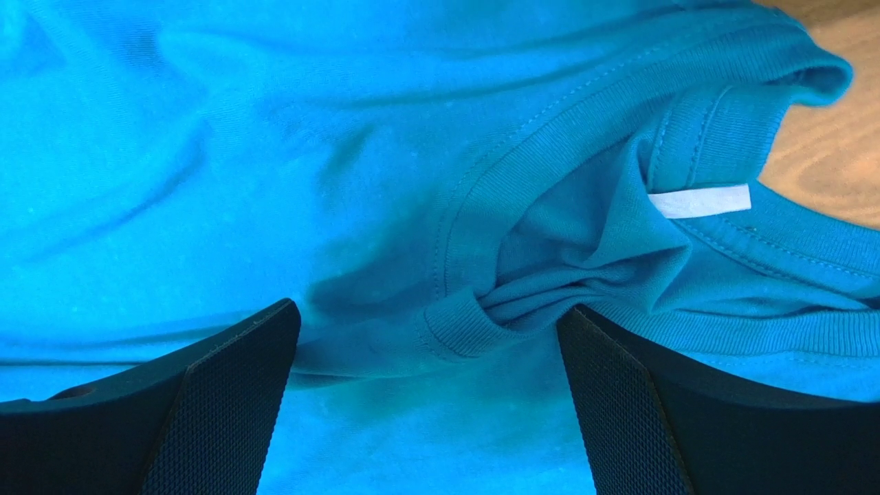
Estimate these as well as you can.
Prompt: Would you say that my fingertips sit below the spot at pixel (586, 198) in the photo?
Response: Yes.

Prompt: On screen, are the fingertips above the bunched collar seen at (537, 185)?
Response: No.

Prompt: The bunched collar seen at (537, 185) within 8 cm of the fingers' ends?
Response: Yes.

